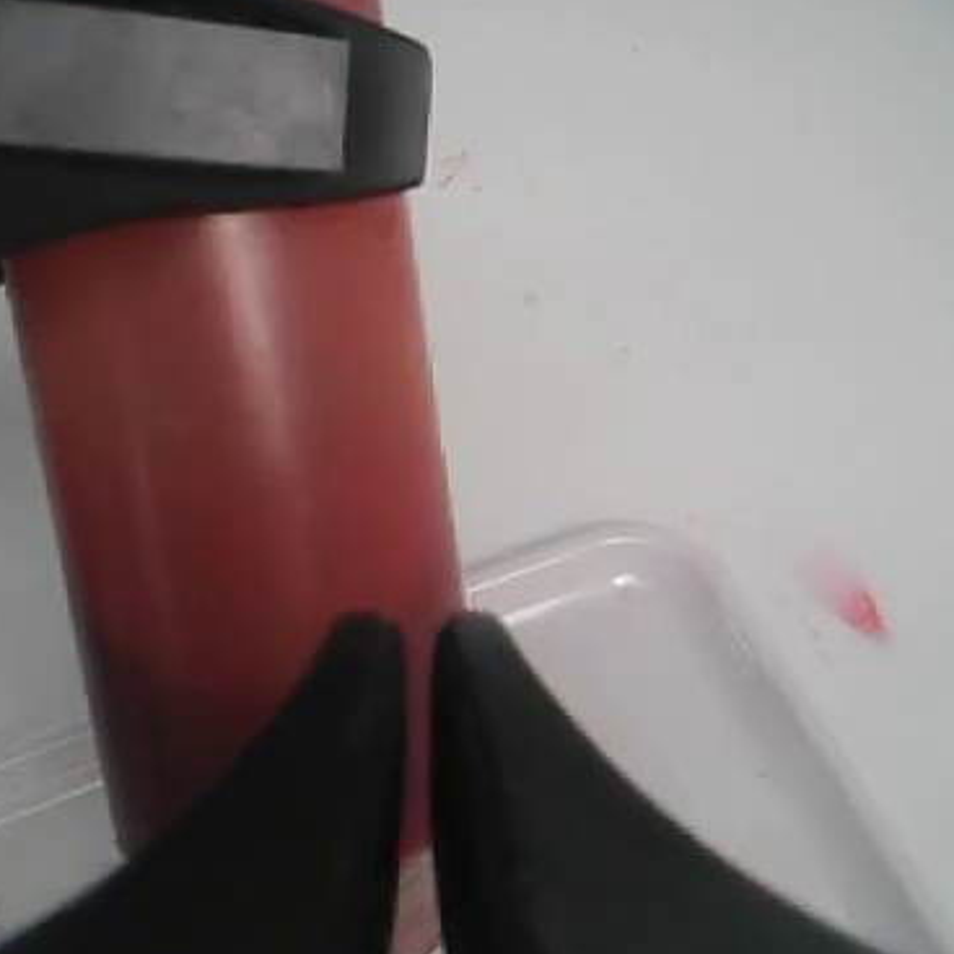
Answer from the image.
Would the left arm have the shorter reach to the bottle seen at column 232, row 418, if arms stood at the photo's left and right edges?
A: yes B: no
A
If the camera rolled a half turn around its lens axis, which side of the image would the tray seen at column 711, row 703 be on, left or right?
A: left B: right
A
